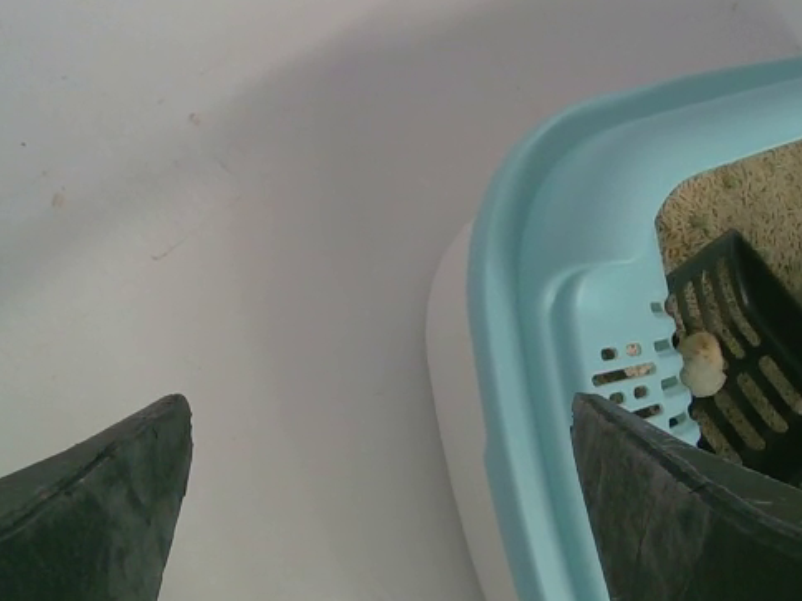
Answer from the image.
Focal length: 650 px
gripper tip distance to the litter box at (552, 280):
78 millimetres.
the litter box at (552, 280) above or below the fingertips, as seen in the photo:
Above.
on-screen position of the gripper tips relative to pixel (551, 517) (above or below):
Above.
